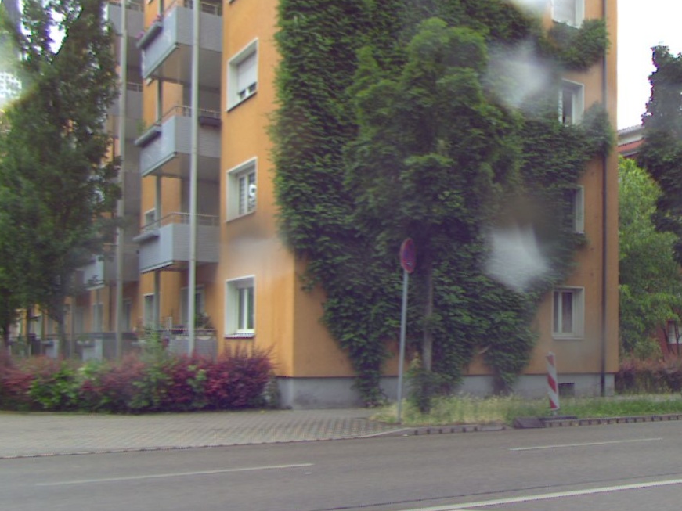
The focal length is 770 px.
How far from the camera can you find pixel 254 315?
1842cm

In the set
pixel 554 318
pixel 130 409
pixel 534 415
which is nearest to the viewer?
pixel 534 415

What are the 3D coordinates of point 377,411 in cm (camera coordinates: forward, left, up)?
(1491, -70, -292)

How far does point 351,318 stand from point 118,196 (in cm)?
1322

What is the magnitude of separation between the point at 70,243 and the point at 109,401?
24.1 ft

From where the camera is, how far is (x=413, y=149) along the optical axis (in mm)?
14291

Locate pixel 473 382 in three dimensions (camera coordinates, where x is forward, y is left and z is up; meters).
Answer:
(19.13, -3.35, -3.08)

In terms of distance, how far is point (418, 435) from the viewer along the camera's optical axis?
1202 cm

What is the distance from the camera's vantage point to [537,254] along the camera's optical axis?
65.1ft

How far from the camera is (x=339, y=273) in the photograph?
56.2 feet

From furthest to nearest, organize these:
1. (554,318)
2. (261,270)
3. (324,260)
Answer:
(554,318) → (261,270) → (324,260)

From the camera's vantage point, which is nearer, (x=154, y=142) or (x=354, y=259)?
(x=354, y=259)

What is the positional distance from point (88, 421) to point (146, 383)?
2170 mm

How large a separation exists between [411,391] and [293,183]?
5.11 m

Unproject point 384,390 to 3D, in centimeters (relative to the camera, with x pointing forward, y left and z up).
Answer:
(1784, -101, -303)

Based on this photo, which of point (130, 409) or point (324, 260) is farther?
point (324, 260)

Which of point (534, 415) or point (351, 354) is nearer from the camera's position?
point (534, 415)

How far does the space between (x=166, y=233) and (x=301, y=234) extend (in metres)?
5.26

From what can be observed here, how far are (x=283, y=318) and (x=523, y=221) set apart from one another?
7069 mm

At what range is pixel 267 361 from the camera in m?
17.2

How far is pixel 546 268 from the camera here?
2033cm

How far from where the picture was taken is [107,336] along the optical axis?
26.9 meters

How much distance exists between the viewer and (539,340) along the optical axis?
797 inches
